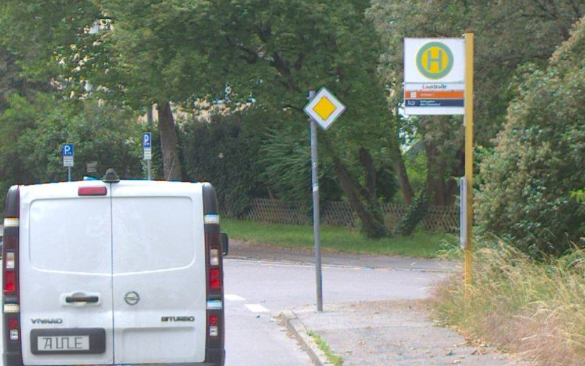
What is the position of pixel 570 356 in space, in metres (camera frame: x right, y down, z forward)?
(2.44, 1.51, 21.14)

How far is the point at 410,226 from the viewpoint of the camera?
204 feet

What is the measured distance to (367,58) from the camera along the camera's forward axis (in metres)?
56.2

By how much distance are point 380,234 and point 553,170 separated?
33.4m

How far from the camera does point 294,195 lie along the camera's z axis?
73574mm

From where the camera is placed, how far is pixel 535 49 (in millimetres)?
33299

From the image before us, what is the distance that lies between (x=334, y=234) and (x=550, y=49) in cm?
2803

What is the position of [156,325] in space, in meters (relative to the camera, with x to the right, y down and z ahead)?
(-1.08, 1.12, 18.91)

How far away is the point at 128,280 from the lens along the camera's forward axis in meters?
18.8

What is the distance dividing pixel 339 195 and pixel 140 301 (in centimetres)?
5174

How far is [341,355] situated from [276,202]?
163ft

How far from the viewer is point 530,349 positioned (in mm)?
23617

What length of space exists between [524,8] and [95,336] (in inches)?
583

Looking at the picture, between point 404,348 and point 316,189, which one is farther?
point 316,189

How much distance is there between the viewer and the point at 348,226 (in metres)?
64.8

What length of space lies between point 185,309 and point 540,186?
11.3 m

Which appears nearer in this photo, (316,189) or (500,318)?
(500,318)

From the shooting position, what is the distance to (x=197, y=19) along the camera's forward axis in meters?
57.7

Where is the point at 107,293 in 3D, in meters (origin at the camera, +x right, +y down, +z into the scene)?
(-1.46, 0.86, 18.86)

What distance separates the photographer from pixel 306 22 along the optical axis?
6765 centimetres
